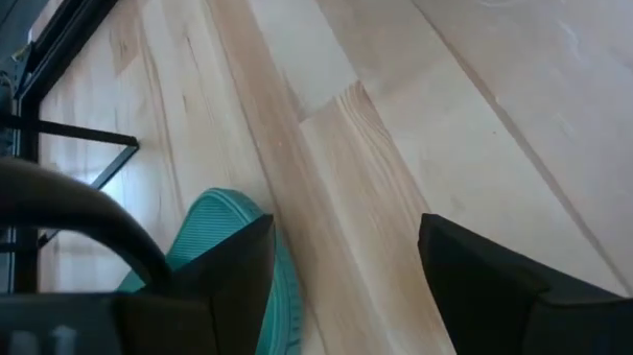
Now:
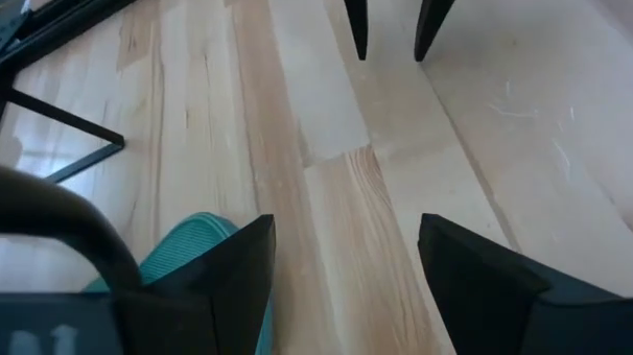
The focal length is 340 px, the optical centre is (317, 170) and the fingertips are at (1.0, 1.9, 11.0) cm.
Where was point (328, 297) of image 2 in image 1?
[346, 243]
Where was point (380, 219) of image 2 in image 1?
[382, 154]
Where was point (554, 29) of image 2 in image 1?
out of view
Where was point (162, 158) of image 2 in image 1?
[172, 148]
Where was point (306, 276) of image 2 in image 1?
[322, 228]
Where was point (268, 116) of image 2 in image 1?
[256, 79]
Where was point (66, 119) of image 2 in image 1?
[87, 135]
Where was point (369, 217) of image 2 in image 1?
[371, 155]
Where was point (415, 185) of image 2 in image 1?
[411, 110]
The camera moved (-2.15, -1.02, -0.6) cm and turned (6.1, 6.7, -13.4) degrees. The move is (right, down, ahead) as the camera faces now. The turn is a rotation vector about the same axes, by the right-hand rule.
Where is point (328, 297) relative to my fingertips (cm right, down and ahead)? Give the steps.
Match in image 1: (346, 243)
Lens distortion: small
Without the rotation = (346, 243) rotated by (-6.1, -6.7, 13.4) degrees = (284, 282)
Parallax in x = 284 - 328 = -44 px
Pixels from centre = 284 - 317 = -33 px
Depth = (focal length × move right - pixels from centre × move ahead) / parallax = (340 × (-2.15) - (-33) × (-0.6)) / (-44) = (-731 - 19.8) / (-44) = -750.8 / (-44) = 17.1 cm
Right of the camera = (x - centre x) × depth / focal length = (328 - 317) × 17.1 / 340 = 0.6 cm
Down from the camera = (y - centre y) × depth / focal length = (297 - 170) × 17.1 / 340 = 6.4 cm
From the fingertips = (right, down, depth) - fingertips = (0.6, 6.4, 17.1) - (1.0, 1.9, 11.0) = (-0.4, 4.5, 6.1) cm
Between the fingers? no
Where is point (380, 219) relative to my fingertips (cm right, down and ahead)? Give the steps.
Match in image 1: (382, 154)
Lens distortion: small
Without the rotation = (382, 154) rotated by (-6.1, -6.7, 13.4) degrees = (340, 201)
Parallax in x = 340 - 380 = -40 px
Pixels from centre = 340 - 317 = 23 px
Depth = (focal length × move right - pixels from centre × move ahead) / parallax = (340 × (-2.15) - 23 × (-0.6)) / (-40) = (-731 - (-13.8)) / (-40) = -717.2 / (-40) = 17.9 cm
Right of the camera = (x - centre x) × depth / focal length = (380 - 317) × 17.9 / 340 = 3.3 cm
Down from the camera = (y - centre y) × depth / focal length = (219 - 170) × 17.9 / 340 = 2.6 cm
From the fingertips = (right, down, depth) - fingertips = (3.3, 2.6, 17.9) - (1.0, 1.9, 11.0) = (2.3, 0.7, 6.9) cm
Between the fingers? no
